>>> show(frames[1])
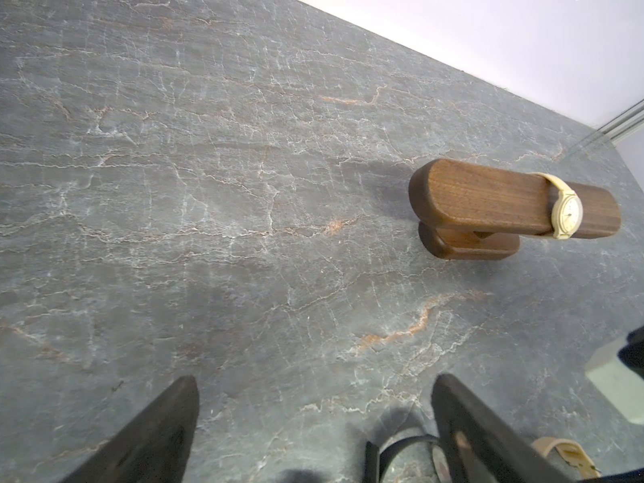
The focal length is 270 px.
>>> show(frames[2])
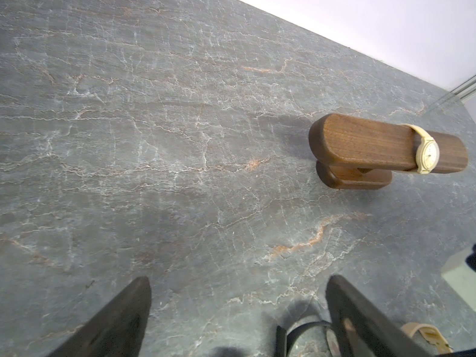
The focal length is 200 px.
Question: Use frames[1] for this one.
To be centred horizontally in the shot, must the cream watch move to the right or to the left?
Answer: Left

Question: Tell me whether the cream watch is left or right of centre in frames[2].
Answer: Right

